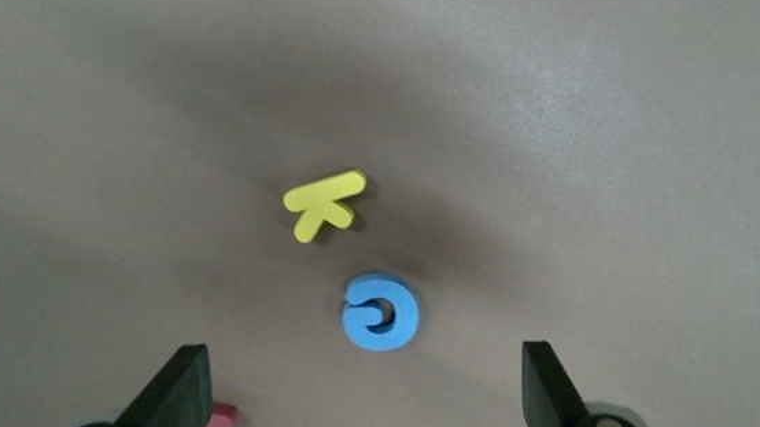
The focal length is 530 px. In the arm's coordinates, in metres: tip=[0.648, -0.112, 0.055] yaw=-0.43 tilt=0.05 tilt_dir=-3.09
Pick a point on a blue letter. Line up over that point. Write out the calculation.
Blue letter: pixel (380, 312)
Where the gripper would land: (379, 287)
Offset right in the picture ≈ 0.001 m
Offset up in the picture ≈ -0.011 m
Picture right, in the arm's axes = (cos(yaw), sin(yaw)) = (cos(-0.43), sin(-0.43)) = (0.909, -0.417)
Picture up, in the arm's axes = (-sin(yaw), cos(yaw)) = (0.417, 0.909)
Move = offset right × picture right + offset up × picture up = 0.001 × (0.909, -0.417) + (-0.011) × (0.417, 0.909) = (-0.004, -0.010) m
New position = tip + move = (0.648, -0.112) + (-0.004, -0.010) = (0.644, -0.122) m
Distance to move = √((-0.004)² + (-0.010)²) = 0.011 m
Lined up before moving (within 0.02 m)? 0.011 < 0.02, so yes
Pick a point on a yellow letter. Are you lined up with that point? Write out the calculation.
Yellow letter: pixel (325, 203)
Where the gripper would land: (379, 287)
Offset right in the picture ≈ -0.020 m
Offset up in the picture ≈ 0.035 m
Picture right, in the arm's axes = (cos(yaw), sin(yaw)) = (cos(-0.43), sin(-0.43)) = (0.909, -0.417)
Picture up, in the arm's axes = (-sin(yaw), cos(yaw)) = (0.417, 0.909)
Move = offset right × picture right + offset up × picture up = -0.020 × (0.909, -0.417) + 0.035 × (0.417, 0.909) = (-0.004, 0.040) m
New position = tip + move = (0.648, -0.112) + (-0.004, 0.040) = (0.644, -0.072) m
Distance to move = √((-0.004)² + 0.040²) = 0.040 m
Lined up (within 0.02 m)? 0.040 ≥ 0.02, so no
